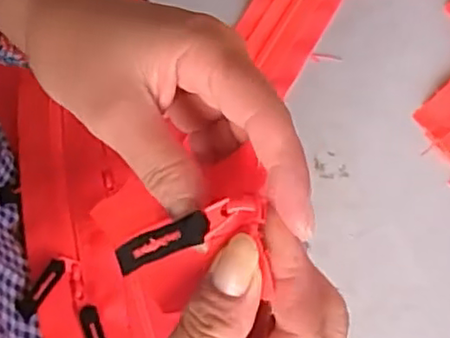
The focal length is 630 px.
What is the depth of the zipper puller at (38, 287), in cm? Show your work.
Endpoints: (64, 261), (19, 314)
True size: about 4.4 cm
Size in pixels = sqrt((64 - 19)^2 + (314 - 261)^2) = 70 px
Depth = focal length * true size / size in pixels = 630 * 4.4 / 70 = 39.6 cm
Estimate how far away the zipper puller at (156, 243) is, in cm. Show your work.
Endpoints: (117, 261), (209, 223)
True size: about 3.7 cm
Size in pixels = sqrt((209 - 117)^2 + (261 - 223)^2) = 100 px
Depth = focal length * true size / size in pixels = 630 * 3.7 / 100 = 23.3 cm
